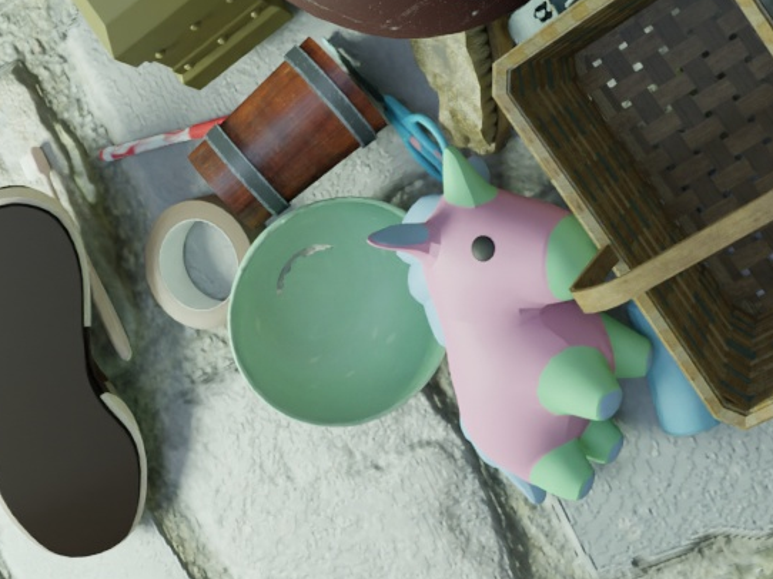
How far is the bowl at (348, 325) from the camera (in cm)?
86.6
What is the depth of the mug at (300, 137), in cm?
87.5
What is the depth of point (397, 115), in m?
0.873
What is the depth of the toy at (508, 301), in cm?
80.7
